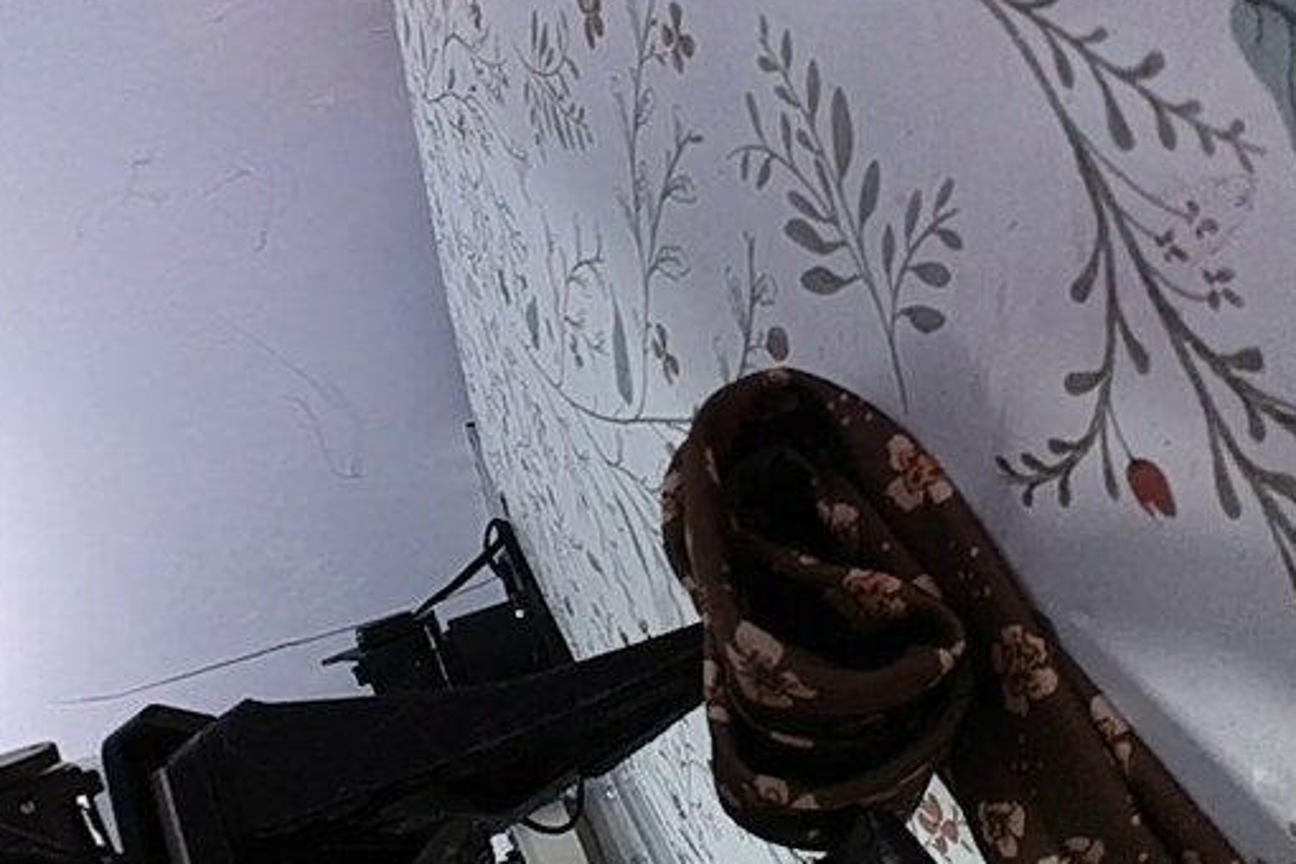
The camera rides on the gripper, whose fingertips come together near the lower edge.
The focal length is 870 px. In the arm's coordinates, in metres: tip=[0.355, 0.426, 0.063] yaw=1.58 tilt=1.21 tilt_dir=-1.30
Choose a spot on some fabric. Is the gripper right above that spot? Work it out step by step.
Fabric: pixel (883, 654)
Where the gripper would land: (777, 804)
Error right in the picture ~ -0.008 m, after correcting for the viewing angle (in raw pixels, the point is right of the landing spot)
Error up in the picture ~ 0.013 m
Picture right, in the arm's axes = (cos(yaw), sin(yaw)) = (cos(1.58), sin(1.58)) = (-0.009, 1.000)
Picture up, in the arm's axes = (-sin(yaw), cos(yaw)) = (-1.000, -0.009)
Move = error right * picture right + error up * picture up = -0.008 * (-0.009, 1.000) + 0.013 * (-1.000, -0.009) = (-0.013, -0.008) m
Target = tip + move = (0.355, 0.426) + (-0.013, -0.008) = (0.342, 0.418) m
Length of the move = sqrt((-0.013)**2 + (-0.008)**2) = 0.015 m
Lined up (within 0.02 m)? 0.015 < 0.02, so yes
